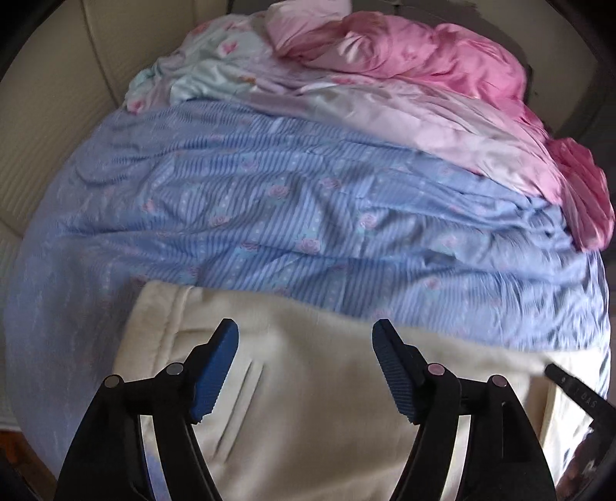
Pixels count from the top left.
Is the spot at pixel (184,85) more than 700 millimetres from where the picture was taken?
A) No
B) Yes
A) No
So which is further, the spot at pixel (206,241) or the spot at pixel (365,337)?
A) the spot at pixel (365,337)
B) the spot at pixel (206,241)
B) the spot at pixel (206,241)
Order the spot at pixel (205,179) and the spot at pixel (295,447) by distance to the camera: which is closest?
A) the spot at pixel (295,447)
B) the spot at pixel (205,179)
A) the spot at pixel (295,447)
